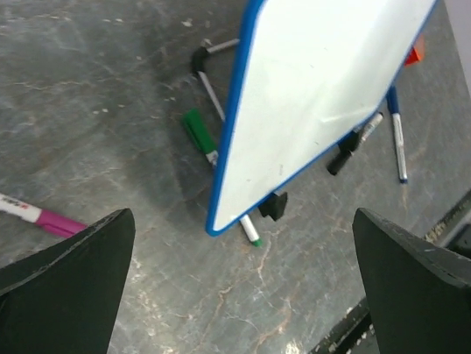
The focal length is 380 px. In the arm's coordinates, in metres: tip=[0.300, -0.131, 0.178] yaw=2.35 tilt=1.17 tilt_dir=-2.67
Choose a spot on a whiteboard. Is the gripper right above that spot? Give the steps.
Whiteboard: at (336, 12)
Where the gripper would land: (113, 230)
Offset right in the picture ≈ 0.081 m
Offset up in the picture ≈ 0.128 m
Picture right, in the arm's axes = (cos(yaw), sin(yaw)) = (cos(2.35), sin(2.35)) = (-0.703, 0.711)
Picture up, in the arm's axes = (-sin(yaw), cos(yaw)) = (-0.711, -0.703)
Move = offset right · picture right + offset up · picture up = 0.081 · (-0.703, 0.711) + 0.128 · (-0.711, -0.703) = (-0.148, -0.032) m
New position = tip + move = (0.300, -0.131) + (-0.148, -0.032) = (0.152, -0.163) m
Distance to move = √((-0.148)² + (-0.032)²) = 0.151 m
Lined up (within 0.02 m)? 0.151 ≥ 0.02, so no
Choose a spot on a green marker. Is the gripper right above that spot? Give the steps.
Green marker: at (194, 126)
Where the gripper would land: (113, 230)
Offset right in the picture ≈ 0.062 m
Offset up in the picture ≈ 0.089 m
Picture right, in the arm's axes = (cos(yaw), sin(yaw)) = (cos(2.35), sin(2.35)) = (-0.703, 0.711)
Picture up, in the arm's axes = (-sin(yaw), cos(yaw)) = (-0.711, -0.703)
Move = offset right · picture right + offset up · picture up = 0.062 · (-0.703, 0.711) + 0.089 · (-0.711, -0.703) = (-0.107, -0.018) m
New position = tip + move = (0.300, -0.131) + (-0.107, -0.018) = (0.193, -0.149) m
Distance to move = √((-0.107)² + (-0.018)²) = 0.109 m
Lined up (within 0.02 m)? 0.109 ≥ 0.02, so no
